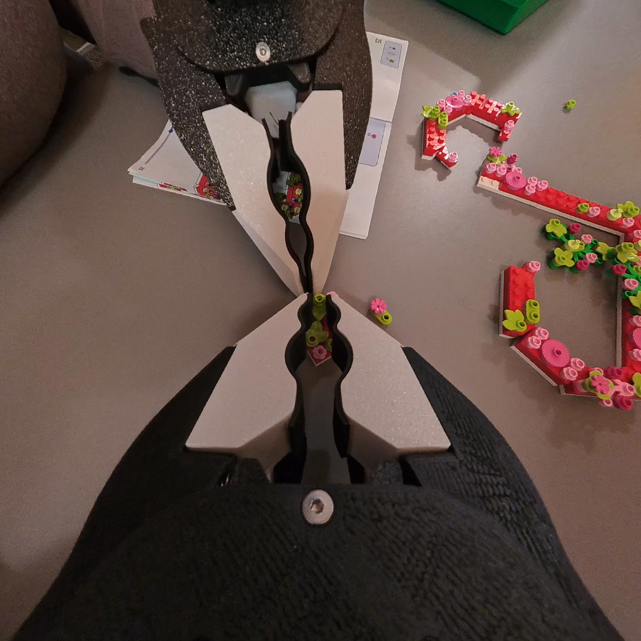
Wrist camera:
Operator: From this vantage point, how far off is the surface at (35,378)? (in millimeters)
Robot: 143
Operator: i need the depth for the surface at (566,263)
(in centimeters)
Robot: 18.6
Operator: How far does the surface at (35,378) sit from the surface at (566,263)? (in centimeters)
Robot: 33.1
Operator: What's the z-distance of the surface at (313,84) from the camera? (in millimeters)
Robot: 118
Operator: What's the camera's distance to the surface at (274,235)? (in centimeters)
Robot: 13.8
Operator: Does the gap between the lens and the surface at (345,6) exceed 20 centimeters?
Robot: No.
